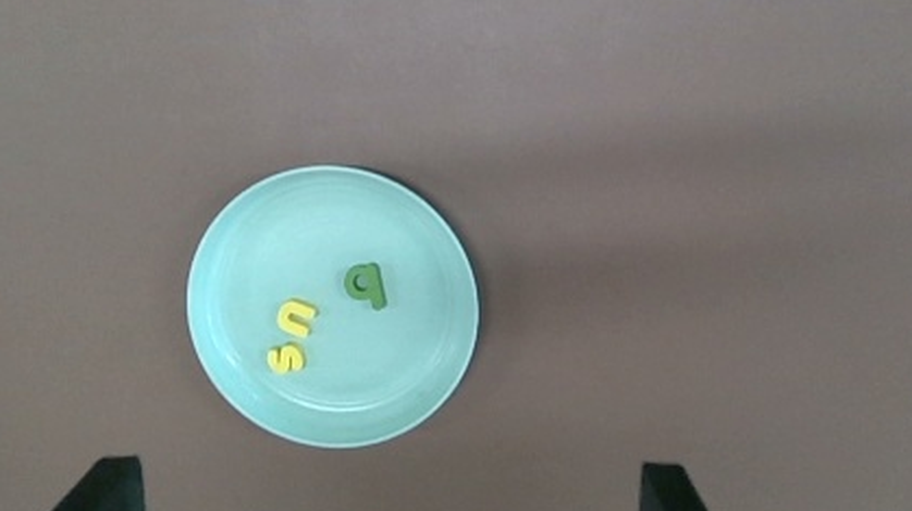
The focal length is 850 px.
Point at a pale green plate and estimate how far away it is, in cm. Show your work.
Pixel: (408, 359)
Edge pixels: (188, 306), (479, 306)
Size in the image = 479 − 188 = 291 px
True size ≈ 20.0 cm
Depth = focal length × true size ÷ size in the image = 850 × 20.0 ÷ 291 = 58.4 cm
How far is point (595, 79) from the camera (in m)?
0.556
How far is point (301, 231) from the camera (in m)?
0.579
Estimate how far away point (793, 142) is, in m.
0.553
